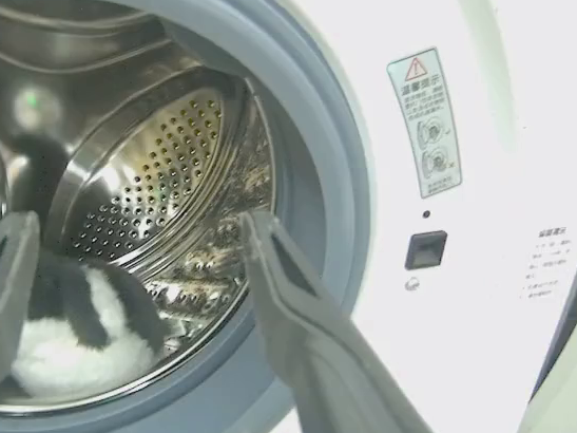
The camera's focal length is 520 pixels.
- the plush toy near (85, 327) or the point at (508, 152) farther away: The plush toy near (85, 327)
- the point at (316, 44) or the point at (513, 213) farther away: The point at (513, 213)
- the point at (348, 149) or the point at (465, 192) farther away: The point at (465, 192)
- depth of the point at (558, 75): 28.1 centimeters
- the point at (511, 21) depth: 25.5 centimeters
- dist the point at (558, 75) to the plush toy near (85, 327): 34.4 centimeters
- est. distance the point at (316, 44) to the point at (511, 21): 8.6 centimeters
